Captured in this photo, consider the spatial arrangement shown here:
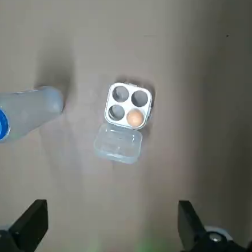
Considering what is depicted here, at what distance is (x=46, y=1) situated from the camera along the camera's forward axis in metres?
0.52

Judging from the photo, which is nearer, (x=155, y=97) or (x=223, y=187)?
(x=155, y=97)

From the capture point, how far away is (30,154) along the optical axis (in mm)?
617

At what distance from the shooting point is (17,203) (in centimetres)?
65.6

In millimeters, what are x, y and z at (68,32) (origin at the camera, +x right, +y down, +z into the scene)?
(-137, -224, 534)

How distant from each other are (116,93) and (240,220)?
498mm

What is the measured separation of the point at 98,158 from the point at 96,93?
17.6 cm

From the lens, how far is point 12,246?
3.37 inches

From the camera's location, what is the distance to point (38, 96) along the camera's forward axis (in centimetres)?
47.4

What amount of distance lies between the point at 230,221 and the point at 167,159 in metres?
0.26

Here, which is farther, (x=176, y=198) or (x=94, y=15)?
(x=176, y=198)

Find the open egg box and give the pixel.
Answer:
(119,143)

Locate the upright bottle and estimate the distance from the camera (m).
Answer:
(11, 111), 0.372 m

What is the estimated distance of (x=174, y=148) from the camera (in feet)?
1.91

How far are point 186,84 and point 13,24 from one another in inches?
17.49

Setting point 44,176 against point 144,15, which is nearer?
point 144,15

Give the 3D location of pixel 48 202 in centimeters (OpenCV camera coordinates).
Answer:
(-22.9, 22.7, 64.8)

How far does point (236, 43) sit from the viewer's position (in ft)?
1.68

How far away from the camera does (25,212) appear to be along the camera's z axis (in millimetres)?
120
